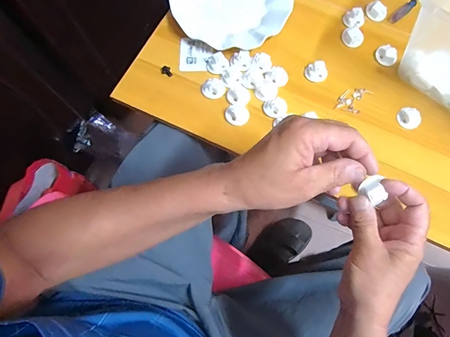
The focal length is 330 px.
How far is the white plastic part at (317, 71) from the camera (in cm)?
49.6
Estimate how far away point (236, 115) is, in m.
0.474
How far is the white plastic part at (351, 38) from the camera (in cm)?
51.7
